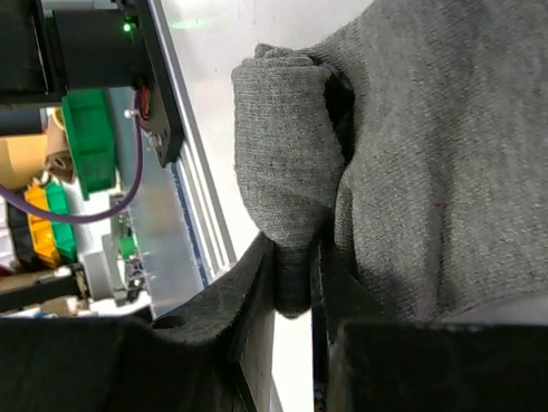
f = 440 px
Q1. What's the distance between the surface at [51, 254] and the surface at [193, 182]? Tell me briefly.
A1. Roughly 87.4 inches.

Q2. What's the distance between the surface at [424, 350] and the surface at [86, 357]? Tell me briefly.
A2. Roughly 1.0 inches.

Q3. What's the distance between the surface at [505, 152] and the surface at [54, 286]? Tell me briefly.
A3. Roughly 42.7 inches.

Q4. In this picture, how far from the camera is the surface at [86, 357]? Tell me briefly.
A4. 1.3 inches from the camera.

Q5. depth from camera for the surface at [51, 254]
Answer in a sentence.
A5. I'd estimate 89.7 inches.

Q6. What is the depth value of the surface at [531, 112]? Tell me briefly.
A6. 2.9 inches from the camera.

Q7. Camera distance of the surface at [193, 182]? Tell me briefly.
A7. Roughly 13.0 inches from the viewpoint.

